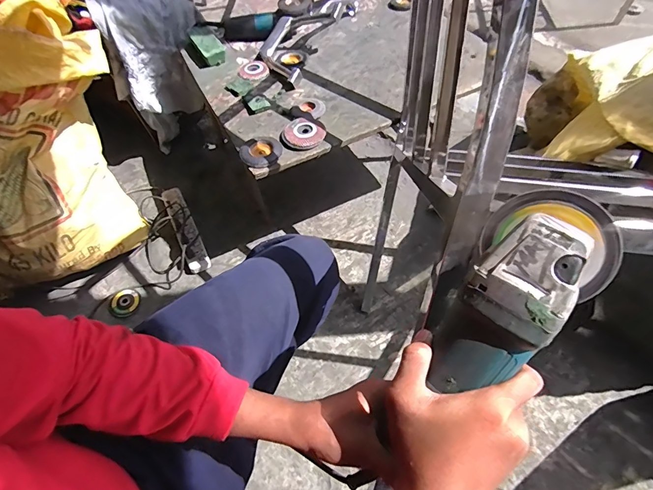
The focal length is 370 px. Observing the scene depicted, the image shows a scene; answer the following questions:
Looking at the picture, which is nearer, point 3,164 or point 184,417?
point 184,417

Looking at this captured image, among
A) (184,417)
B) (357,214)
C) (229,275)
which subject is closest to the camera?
(184,417)

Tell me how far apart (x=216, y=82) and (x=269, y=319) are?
2.575 feet

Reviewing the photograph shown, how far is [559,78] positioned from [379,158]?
0.594 m

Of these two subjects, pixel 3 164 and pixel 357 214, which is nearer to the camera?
pixel 3 164

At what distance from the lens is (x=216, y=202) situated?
4.088ft

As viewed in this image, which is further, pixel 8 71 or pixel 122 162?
pixel 122 162

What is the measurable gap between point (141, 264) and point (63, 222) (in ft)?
0.850

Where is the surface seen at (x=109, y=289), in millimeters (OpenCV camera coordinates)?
(-644, 130, 1058)

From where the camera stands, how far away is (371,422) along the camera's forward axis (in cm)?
32.6

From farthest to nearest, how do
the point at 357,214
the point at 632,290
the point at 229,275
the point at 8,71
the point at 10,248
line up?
1. the point at 357,214
2. the point at 632,290
3. the point at 10,248
4. the point at 8,71
5. the point at 229,275

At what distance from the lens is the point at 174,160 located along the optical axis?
1.373 metres

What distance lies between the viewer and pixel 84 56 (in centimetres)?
88.1

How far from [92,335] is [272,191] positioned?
0.986 metres

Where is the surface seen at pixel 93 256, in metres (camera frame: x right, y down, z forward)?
(-0.658, 0.032, 1.004)

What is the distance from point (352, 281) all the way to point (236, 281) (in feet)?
2.183

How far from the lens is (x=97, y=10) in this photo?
960 mm

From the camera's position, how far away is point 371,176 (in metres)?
1.344

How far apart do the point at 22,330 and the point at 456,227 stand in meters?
0.355

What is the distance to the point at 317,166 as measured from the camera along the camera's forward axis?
135.9 cm

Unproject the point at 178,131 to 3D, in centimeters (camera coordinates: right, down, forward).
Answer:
(-55.8, -42.6, 135.9)

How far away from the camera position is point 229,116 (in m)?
0.912

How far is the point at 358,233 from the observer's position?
120.8 centimetres
